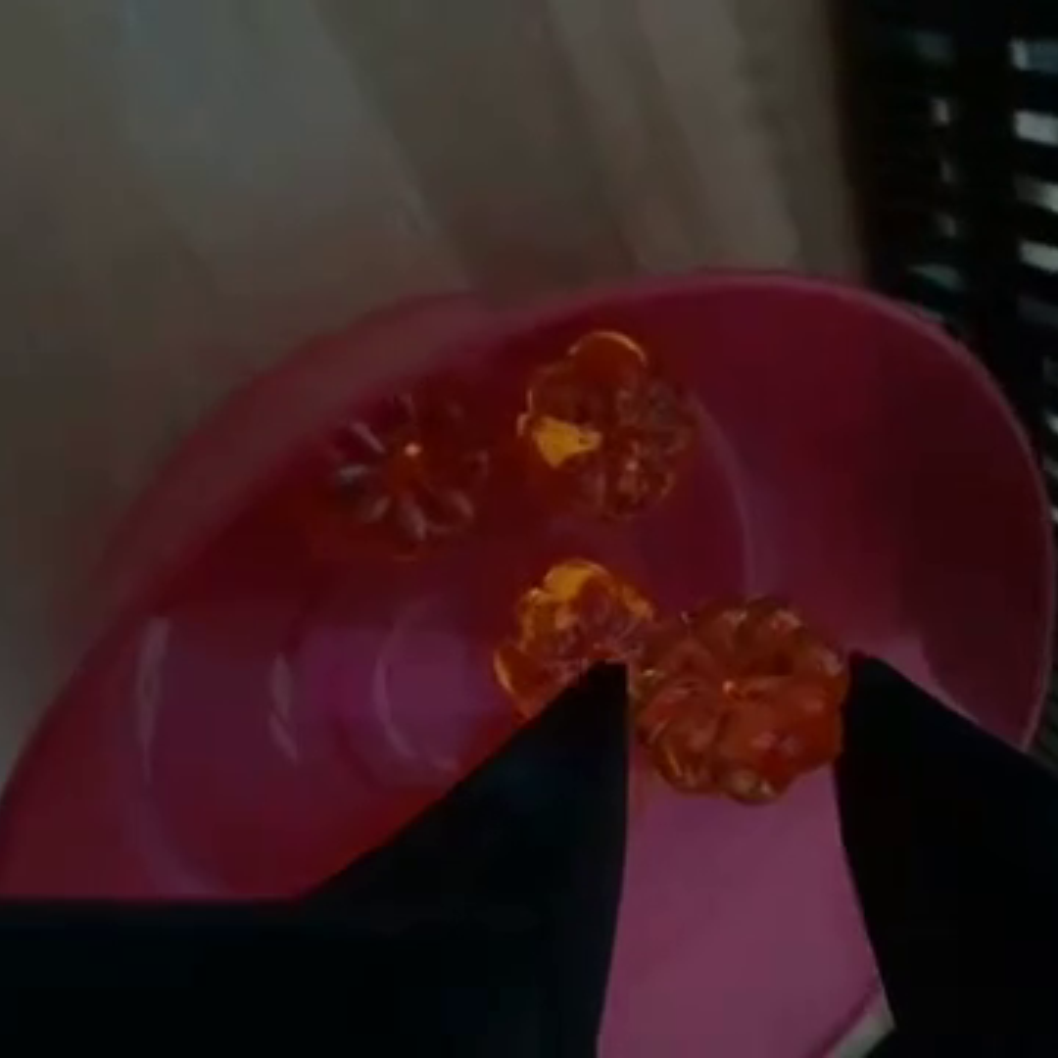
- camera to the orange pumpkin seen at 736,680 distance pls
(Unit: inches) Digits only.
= 3.8
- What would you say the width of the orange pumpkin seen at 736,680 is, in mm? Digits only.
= 21
